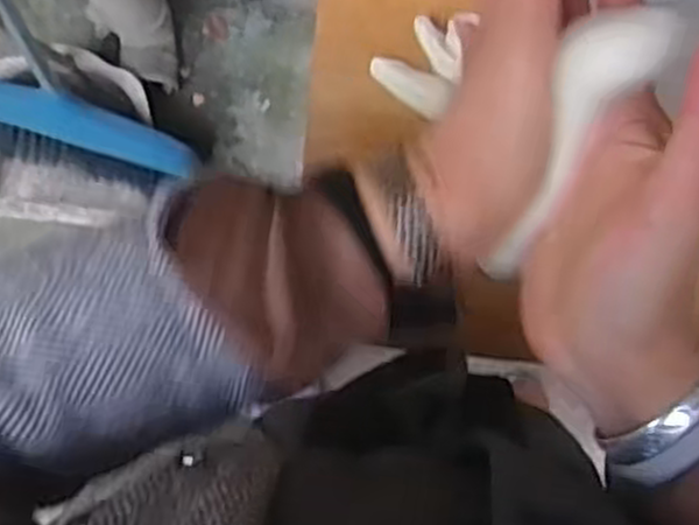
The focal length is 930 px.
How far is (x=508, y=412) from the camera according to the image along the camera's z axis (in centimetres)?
49.3

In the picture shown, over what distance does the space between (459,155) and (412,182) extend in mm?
20

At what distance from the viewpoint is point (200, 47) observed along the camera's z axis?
1.471 m

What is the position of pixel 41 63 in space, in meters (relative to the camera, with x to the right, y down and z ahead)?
(-0.379, -0.243, 1.233)

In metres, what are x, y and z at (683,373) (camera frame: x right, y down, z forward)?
(0.116, 0.039, 0.311)

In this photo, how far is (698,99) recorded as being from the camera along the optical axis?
27.9cm

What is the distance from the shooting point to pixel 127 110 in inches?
56.81

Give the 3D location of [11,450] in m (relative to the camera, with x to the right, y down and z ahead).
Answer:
(-0.109, 0.062, 0.310)

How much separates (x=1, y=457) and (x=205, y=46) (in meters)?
1.226

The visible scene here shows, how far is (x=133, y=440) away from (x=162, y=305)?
0.169 ft

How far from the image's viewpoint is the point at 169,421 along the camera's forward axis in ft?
1.104

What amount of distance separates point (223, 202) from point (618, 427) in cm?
16.1

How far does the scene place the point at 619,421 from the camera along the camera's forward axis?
322 mm

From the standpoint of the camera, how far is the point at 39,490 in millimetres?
323

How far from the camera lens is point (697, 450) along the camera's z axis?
1.012ft

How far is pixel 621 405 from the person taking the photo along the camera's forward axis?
0.320m
